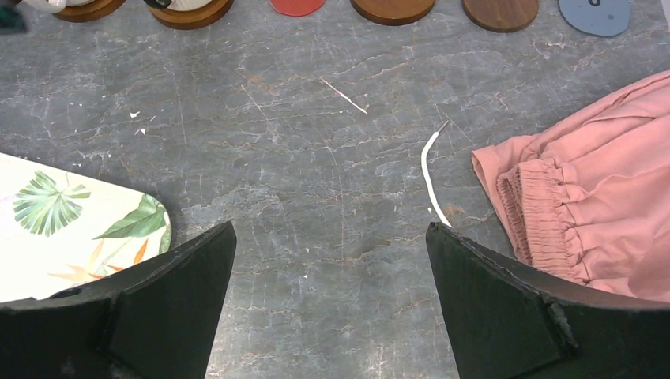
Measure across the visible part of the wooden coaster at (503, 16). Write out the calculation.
Physical size ≈ 8.0 cm
Endpoints: (468, 16), (536, 16)
Apparent size = 536 − 468 = 68 px
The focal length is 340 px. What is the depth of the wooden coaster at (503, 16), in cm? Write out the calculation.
Distance = focal length × physical size / apparent size = 340 × 8.0 / 68 = 40.0 cm
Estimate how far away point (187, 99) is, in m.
0.378
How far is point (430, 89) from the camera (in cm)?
37.4
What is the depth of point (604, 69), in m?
0.378
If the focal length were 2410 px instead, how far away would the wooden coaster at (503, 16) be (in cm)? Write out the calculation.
Distance = focal length × physical size / apparent size = 2410 × 8.0 / 68 = 283.5 cm
